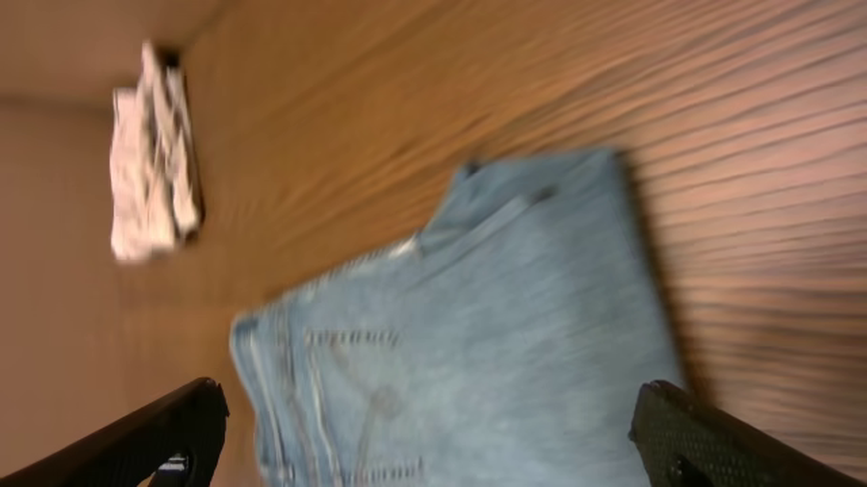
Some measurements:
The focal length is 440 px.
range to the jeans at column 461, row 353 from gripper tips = 17.7 centimetres
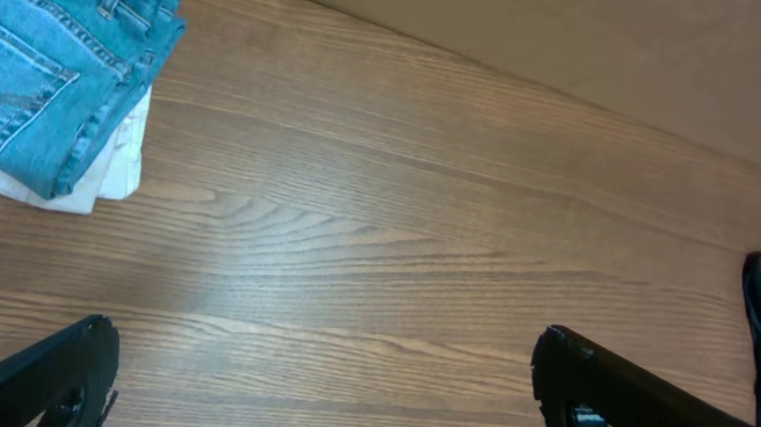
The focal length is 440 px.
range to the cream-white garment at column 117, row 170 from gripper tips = 36.9 centimetres
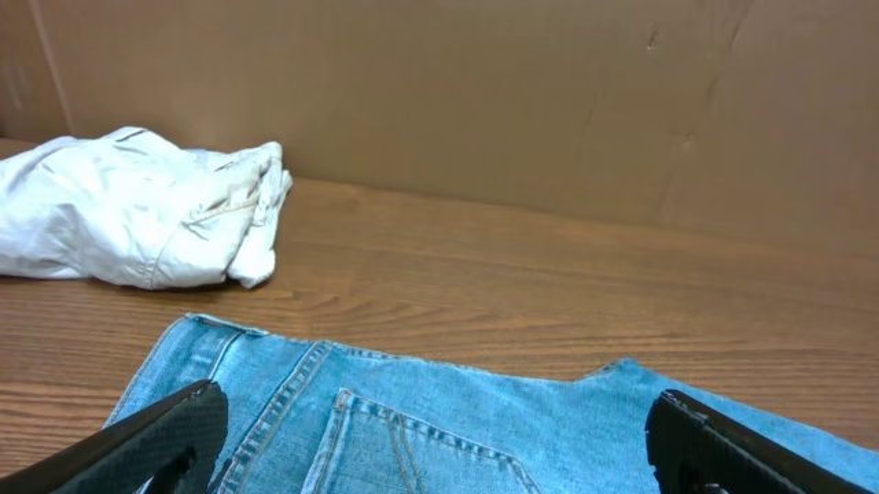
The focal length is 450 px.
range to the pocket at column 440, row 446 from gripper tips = 19.0 centimetres
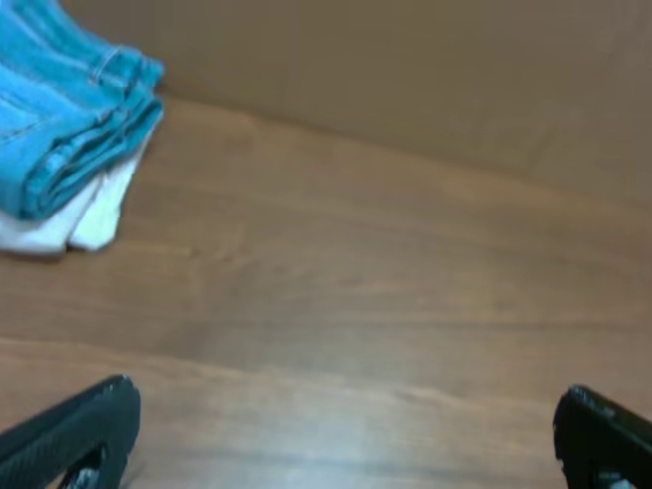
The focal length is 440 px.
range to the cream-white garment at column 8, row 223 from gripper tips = 41.3 centimetres
